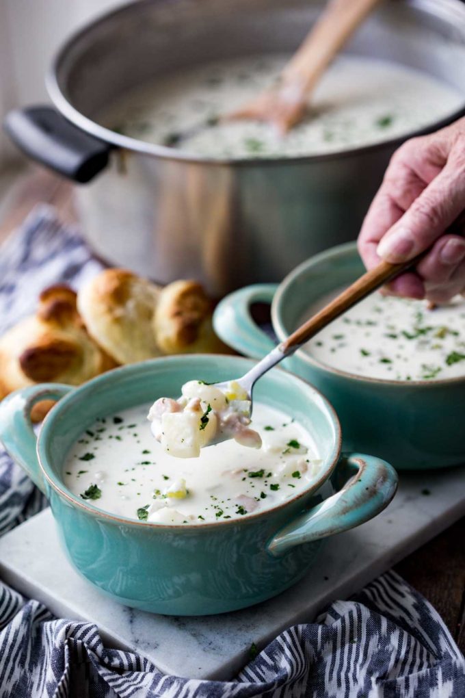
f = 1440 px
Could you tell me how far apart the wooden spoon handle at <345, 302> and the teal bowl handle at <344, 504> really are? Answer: ~99 mm
